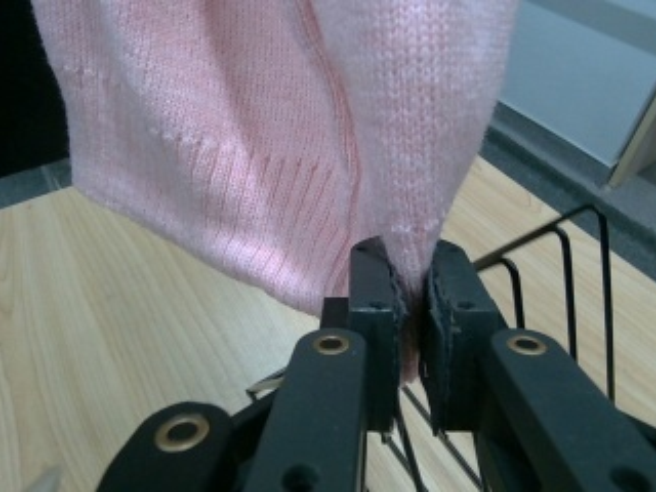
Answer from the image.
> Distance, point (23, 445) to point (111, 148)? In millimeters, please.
About 251 mm
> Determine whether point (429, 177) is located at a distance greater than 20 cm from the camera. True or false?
False
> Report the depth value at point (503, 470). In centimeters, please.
About 6.4 cm
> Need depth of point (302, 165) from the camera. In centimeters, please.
About 13.7 cm
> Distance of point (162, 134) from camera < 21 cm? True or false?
True
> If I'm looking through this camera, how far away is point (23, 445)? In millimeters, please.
About 309 mm
